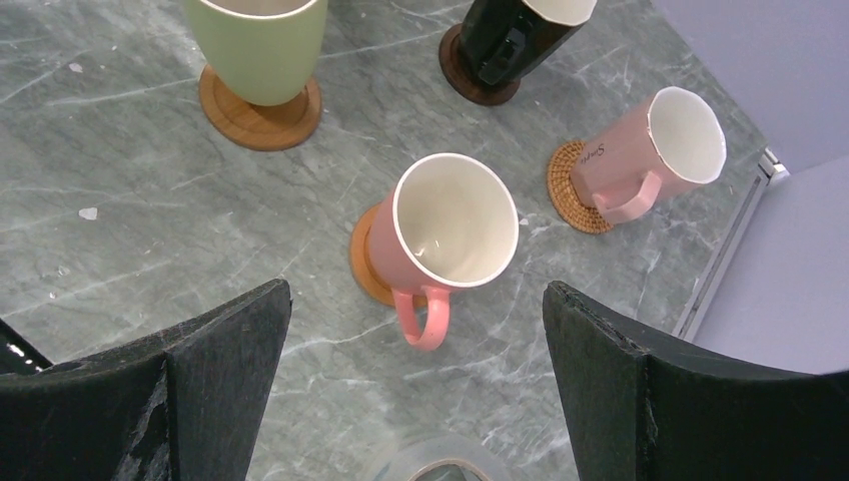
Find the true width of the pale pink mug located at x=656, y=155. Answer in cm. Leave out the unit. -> 7
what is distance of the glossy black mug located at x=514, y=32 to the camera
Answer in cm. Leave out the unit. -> 32
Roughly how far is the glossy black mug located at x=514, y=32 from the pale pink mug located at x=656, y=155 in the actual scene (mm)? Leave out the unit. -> 140
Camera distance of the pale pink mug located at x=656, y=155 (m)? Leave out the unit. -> 0.32
